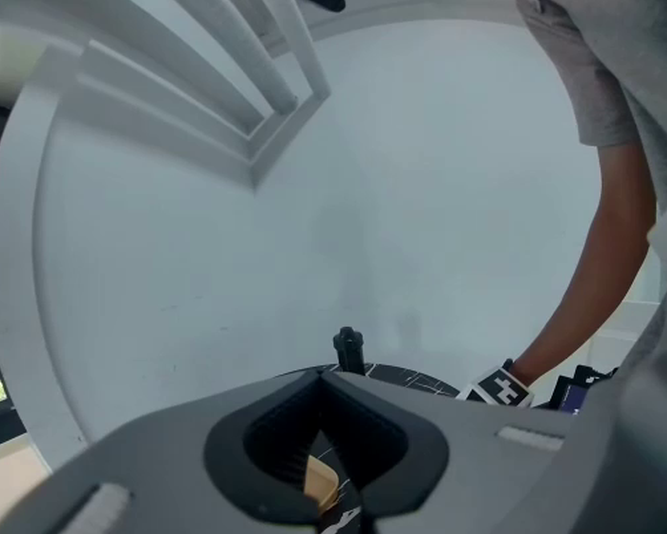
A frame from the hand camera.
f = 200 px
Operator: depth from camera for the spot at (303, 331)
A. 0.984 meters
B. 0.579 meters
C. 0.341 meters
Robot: A
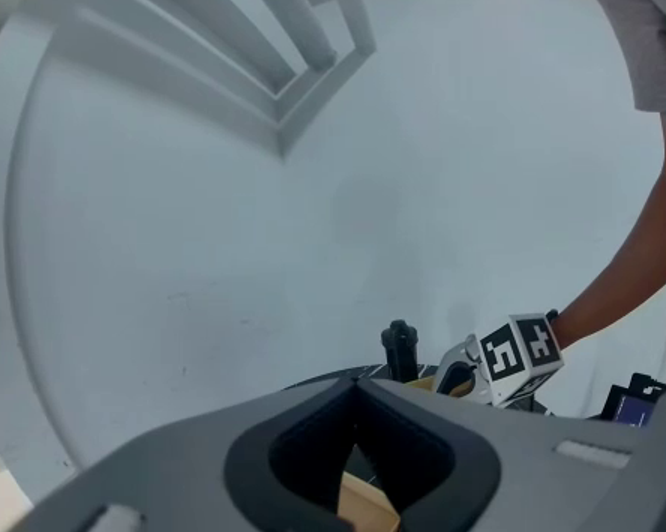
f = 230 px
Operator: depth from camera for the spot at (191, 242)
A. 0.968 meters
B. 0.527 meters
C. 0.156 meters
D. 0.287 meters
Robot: B
